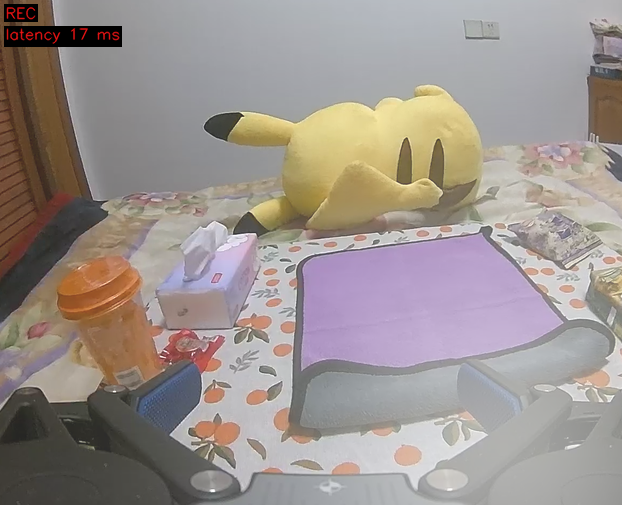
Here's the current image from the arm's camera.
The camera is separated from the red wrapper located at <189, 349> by 40.5 cm.
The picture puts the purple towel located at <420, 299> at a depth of 45.4 cm.
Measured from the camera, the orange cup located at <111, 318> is 30.5 cm away.
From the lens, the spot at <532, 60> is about 152.2 cm away.
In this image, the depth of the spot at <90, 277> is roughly 31.5 cm.
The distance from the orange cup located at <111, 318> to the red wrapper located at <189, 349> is 11.8 cm.
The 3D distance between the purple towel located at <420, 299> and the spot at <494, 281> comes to 10.4 cm.
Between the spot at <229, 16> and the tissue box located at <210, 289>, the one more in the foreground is the tissue box located at <210, 289>.
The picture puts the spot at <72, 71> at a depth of 158.0 cm.
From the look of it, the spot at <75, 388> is 38.6 cm from the camera.
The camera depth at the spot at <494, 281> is 46.2 cm.
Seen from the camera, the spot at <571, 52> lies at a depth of 147.4 cm.
